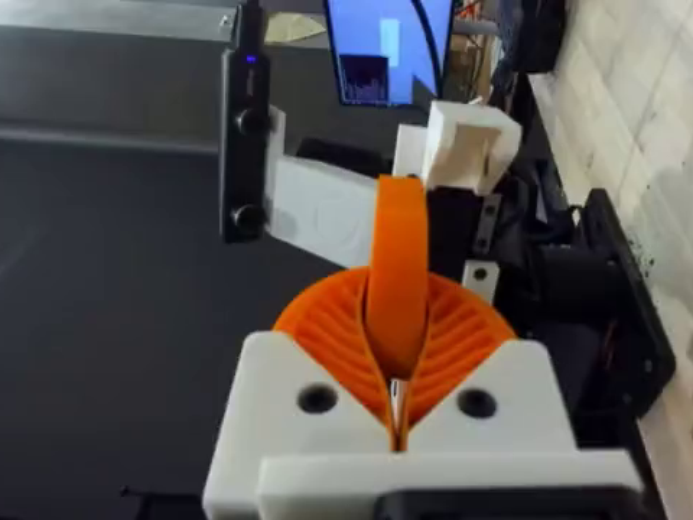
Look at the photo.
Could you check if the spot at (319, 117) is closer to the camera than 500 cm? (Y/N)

Y.

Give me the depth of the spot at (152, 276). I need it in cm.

Estimated at 253.9 cm.

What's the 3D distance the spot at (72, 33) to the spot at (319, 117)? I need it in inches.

Straight line: 55.6 in.

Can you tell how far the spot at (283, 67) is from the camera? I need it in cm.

It's 333.6 cm away.

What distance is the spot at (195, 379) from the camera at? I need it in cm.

I'd estimate 216.9 cm.

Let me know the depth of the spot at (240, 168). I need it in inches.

Approximately 13.6 in.

